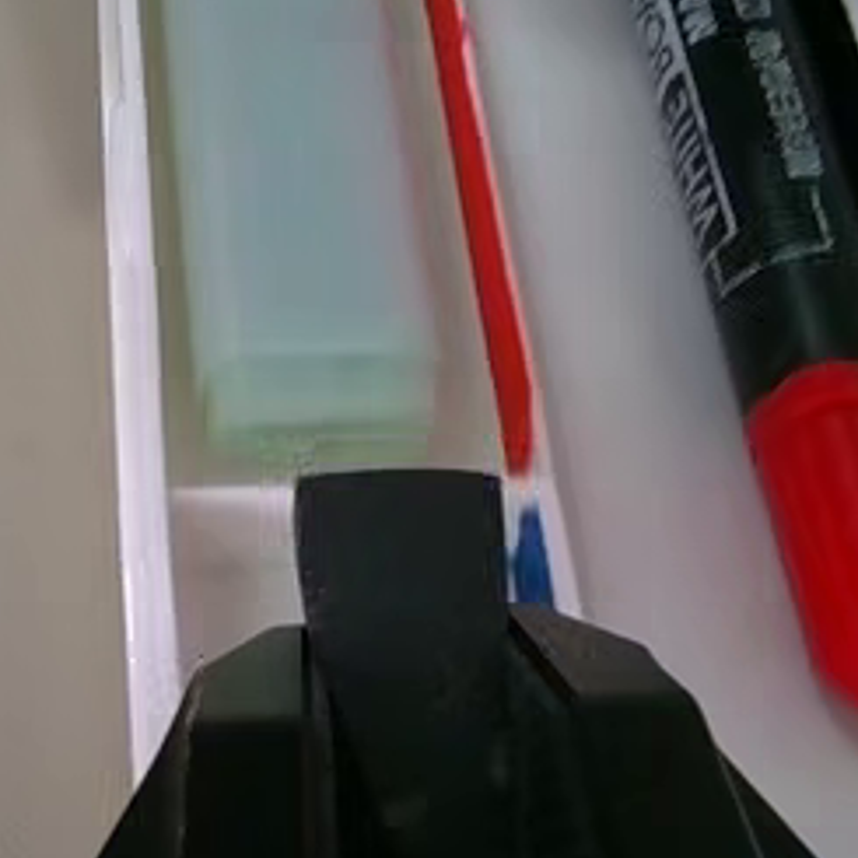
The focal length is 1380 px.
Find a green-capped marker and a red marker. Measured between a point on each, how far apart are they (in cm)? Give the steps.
Green-capped marker: at (285, 92), depth ≈ 15.3 cm
Red marker: at (793, 229), depth ≈ 15.0 cm
Gap across the image ≈ 5.8 cm
Depth gap = 15.3 - 15.0 = 0.3 cm
Total distance = √(gap across the image² + depth gap²) = √(5.8² + 0.3²) = 5.8 cm
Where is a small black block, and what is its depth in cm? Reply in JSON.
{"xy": [407, 565], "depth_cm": 9.4}
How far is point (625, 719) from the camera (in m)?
0.078
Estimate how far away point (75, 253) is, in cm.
16.8
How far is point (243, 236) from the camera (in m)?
0.145
